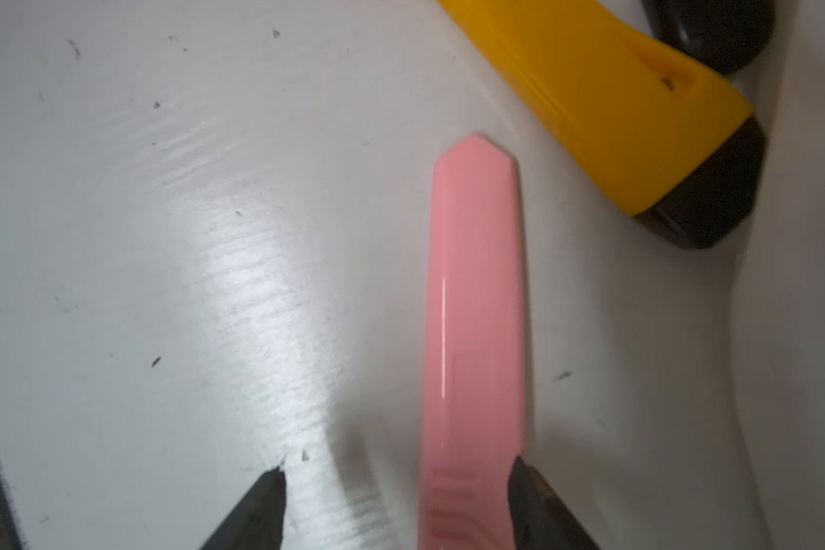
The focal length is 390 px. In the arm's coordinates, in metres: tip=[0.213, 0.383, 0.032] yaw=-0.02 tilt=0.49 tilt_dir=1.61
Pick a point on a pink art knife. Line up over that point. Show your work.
Pink art knife: pixel (479, 295)
Where the gripper would land: (394, 454)
Error right in the image: about 0.023 m
Error up in the image: about 0.045 m
Image right, in the arm's axes = (cos(yaw), sin(yaw)) = (cos(-0.02), sin(-0.02)) = (1.000, -0.020)
Image up, in the arm's axes = (-sin(yaw), cos(yaw)) = (0.020, 1.000)
Move = error right * image right + error up * image up = 0.023 * (1.000, -0.020) + 0.045 * (0.020, 1.000) = (0.024, 0.045) m
Goal = tip + move = (0.213, 0.383) + (0.024, 0.045) = (0.237, 0.428) m
Distance to move = sqrt(0.024^2 + 0.045^2) = 0.051 m
Lined up before moving (within 0.02 m)? 0.051 >= 0.02, so no
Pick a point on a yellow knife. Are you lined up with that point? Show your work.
Yellow knife: pixel (577, 55)
Where the gripper would land: (394, 454)
Error right in the image: about 0.046 m
Error up in the image: about 0.104 m
Image right, in the arm's axes = (cos(yaw), sin(yaw)) = (cos(-0.02), sin(-0.02)) = (1.000, -0.020)
Image up, in the arm's axes = (-sin(yaw), cos(yaw)) = (0.020, 1.000)
Move = error right * image right + error up * image up = 0.046 * (1.000, -0.020) + 0.104 * (0.020, 1.000) = (0.048, 0.103) m
Goal = tip + move = (0.213, 0.383) + (0.048, 0.103) = (0.261, 0.486) m
Distance to move = sqrt(0.048^2 + 0.103^2) = 0.114 m
Lined up (within 0.02 m)? 0.114 >= 0.02, so no
